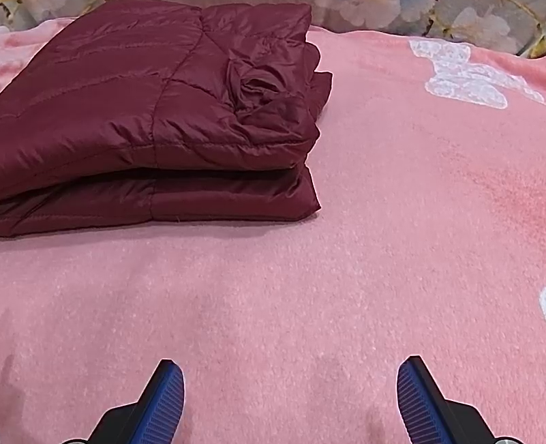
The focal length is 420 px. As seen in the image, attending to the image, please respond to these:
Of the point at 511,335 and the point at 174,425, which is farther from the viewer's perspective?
the point at 511,335

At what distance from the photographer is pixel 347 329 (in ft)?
0.58

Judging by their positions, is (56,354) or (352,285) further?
(352,285)

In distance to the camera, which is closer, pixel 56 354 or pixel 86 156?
pixel 56 354

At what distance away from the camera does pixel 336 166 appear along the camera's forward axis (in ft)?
0.98

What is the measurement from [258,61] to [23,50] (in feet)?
1.79

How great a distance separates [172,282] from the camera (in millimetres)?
199

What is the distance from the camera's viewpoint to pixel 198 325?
0.18 metres

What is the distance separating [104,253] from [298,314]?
0.11m

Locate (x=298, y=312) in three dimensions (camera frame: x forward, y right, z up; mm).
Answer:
(185, 11, -40)

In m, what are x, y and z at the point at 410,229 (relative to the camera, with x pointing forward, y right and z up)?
(0.237, 0.080, -0.004)

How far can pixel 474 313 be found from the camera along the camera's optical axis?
0.18m

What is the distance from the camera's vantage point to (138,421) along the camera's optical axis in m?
0.09

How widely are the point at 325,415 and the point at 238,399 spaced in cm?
3.3

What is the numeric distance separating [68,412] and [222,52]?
23.7 cm

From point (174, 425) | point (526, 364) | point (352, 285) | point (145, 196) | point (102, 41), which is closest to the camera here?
point (174, 425)

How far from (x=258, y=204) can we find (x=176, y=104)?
0.07 metres

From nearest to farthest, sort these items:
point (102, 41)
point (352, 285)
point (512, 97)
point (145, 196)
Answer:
point (352, 285), point (145, 196), point (102, 41), point (512, 97)

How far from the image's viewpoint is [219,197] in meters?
0.23

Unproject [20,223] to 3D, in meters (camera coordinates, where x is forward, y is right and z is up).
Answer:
(0.223, -0.152, 0.002)

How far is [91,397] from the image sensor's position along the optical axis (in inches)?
5.71

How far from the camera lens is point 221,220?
0.24m

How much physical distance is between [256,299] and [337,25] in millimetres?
611
